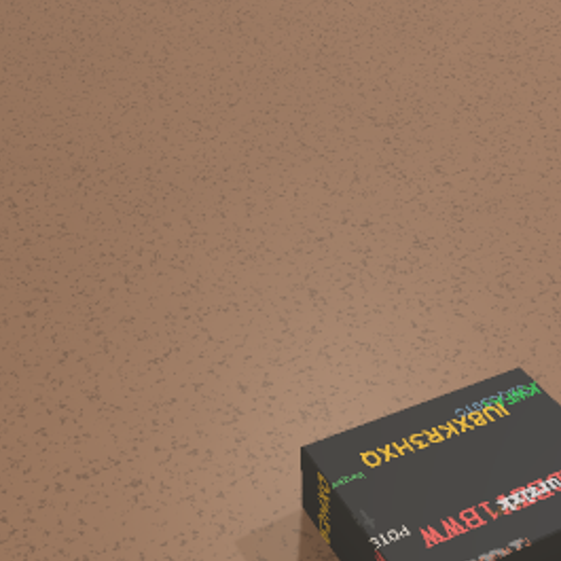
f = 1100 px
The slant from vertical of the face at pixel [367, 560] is 0 degrees.
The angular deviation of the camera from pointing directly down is 55 degrees.
